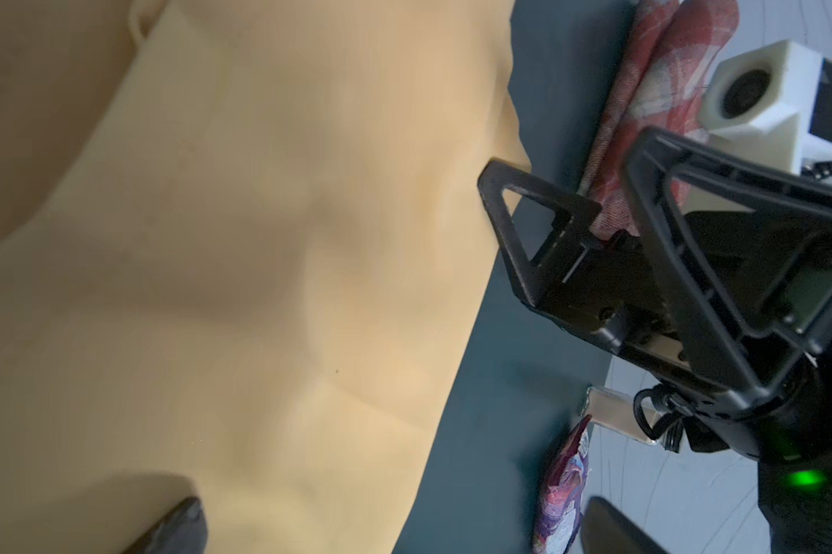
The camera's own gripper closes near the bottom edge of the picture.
Relative to the jaws, the side-to-side position of the cloth located at (703, 23) is 10.5in right.
Measured in the wrist cam image, the cloth located at (703, 23)'s vertical distance from the end effector's aim line is 5.6in up.
To be level with the cloth located at (703, 23), the gripper must still advance 12.7in.
